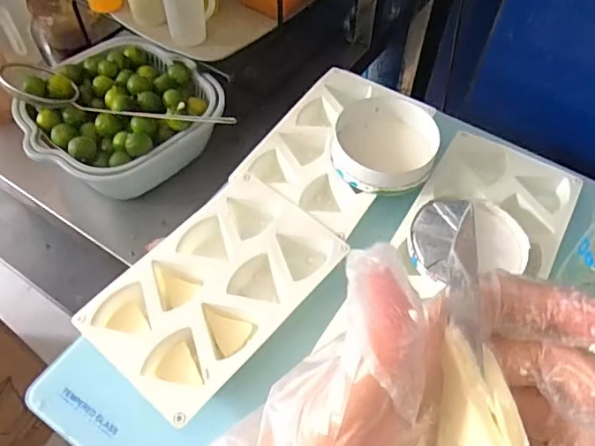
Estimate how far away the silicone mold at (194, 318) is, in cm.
50.1
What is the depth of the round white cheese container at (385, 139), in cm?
57.5
